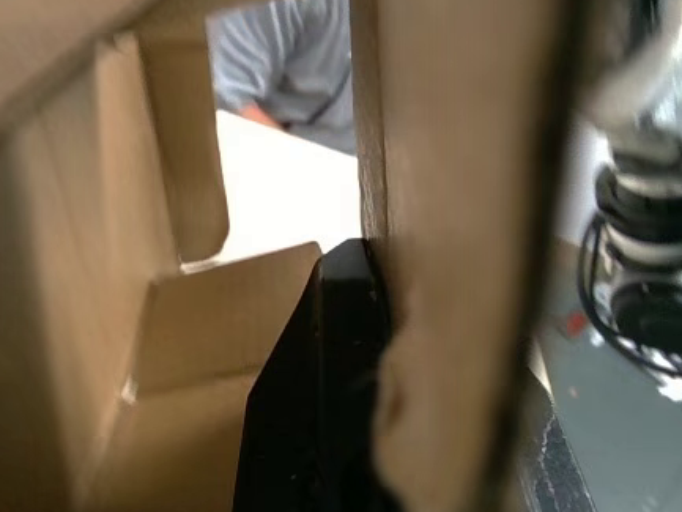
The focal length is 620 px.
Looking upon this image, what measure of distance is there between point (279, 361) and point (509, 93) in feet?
0.137

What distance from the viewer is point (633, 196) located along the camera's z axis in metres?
0.339

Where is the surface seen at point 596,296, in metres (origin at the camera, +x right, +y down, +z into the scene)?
(0.162, 0.026, 0.402)

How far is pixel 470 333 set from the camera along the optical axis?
0.058m

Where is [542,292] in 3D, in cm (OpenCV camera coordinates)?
(1.7, 0.3, 5.3)

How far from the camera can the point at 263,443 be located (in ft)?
0.218

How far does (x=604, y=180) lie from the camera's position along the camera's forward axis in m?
0.345

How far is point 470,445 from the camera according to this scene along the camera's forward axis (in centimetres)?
5.8

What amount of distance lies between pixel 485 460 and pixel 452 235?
0.021m

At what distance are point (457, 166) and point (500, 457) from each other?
0.026 meters

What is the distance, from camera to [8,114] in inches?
2.32

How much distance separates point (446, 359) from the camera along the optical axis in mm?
62

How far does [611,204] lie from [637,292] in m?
0.061

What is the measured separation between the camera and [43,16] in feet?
0.192

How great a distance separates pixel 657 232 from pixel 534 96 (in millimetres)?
342

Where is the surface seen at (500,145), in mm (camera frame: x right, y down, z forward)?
(13, -9, 50)

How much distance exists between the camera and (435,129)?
6.1 centimetres
